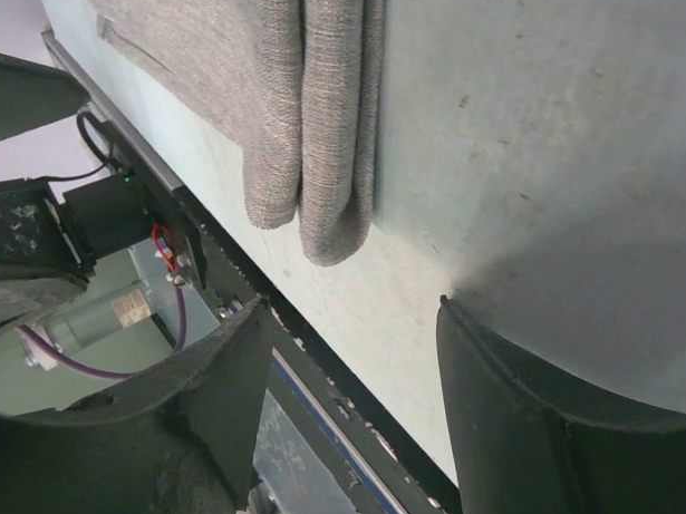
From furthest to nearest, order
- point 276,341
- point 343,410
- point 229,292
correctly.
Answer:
point 229,292, point 276,341, point 343,410

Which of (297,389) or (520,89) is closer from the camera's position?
(520,89)

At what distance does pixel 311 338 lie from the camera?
0.896ft

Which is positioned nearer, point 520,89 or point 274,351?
point 520,89

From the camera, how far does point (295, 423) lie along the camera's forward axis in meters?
0.367

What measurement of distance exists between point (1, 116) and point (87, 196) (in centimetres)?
24.7

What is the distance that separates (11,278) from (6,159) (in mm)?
641

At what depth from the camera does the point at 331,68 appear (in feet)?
0.400

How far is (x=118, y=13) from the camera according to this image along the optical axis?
27.9 cm

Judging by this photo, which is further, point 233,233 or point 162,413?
point 233,233

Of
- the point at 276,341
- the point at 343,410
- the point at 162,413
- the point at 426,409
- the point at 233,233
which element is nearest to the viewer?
the point at 162,413

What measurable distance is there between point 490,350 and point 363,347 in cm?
12.2

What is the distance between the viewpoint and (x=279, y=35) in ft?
0.418

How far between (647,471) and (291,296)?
225mm

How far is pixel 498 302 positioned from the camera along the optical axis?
0.131 m

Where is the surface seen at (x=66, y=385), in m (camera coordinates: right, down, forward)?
(-0.473, 0.220, 0.835)

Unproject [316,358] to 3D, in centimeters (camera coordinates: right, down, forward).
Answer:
(-1.5, 5.8, 27.5)

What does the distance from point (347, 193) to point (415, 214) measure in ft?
0.071

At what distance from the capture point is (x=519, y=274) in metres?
0.119

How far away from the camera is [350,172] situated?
143 millimetres

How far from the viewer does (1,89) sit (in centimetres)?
16.1

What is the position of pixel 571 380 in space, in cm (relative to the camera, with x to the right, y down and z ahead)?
(4.0, 2.2, 8.3)

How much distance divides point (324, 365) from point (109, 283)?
0.681 m
